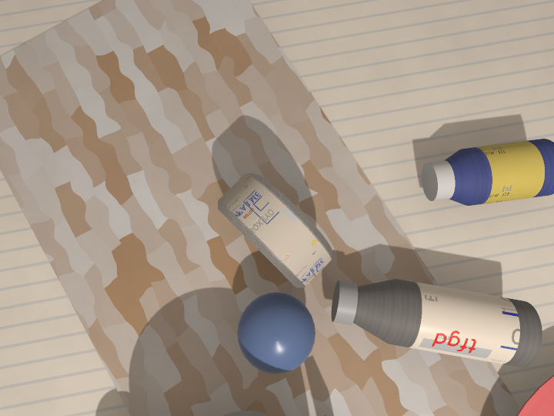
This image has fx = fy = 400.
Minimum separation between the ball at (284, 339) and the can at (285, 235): 8 mm
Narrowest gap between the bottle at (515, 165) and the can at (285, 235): 92 mm
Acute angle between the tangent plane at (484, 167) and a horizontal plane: 4 degrees
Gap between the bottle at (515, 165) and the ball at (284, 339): 127 mm
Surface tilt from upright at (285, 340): 79 degrees
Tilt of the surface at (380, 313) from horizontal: 22 degrees
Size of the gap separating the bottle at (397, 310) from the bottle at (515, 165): 63 mm
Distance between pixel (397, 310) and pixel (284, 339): 79 mm
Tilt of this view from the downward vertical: 9 degrees
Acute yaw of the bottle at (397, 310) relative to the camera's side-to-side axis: 10 degrees
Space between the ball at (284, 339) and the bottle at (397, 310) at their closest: 14 mm
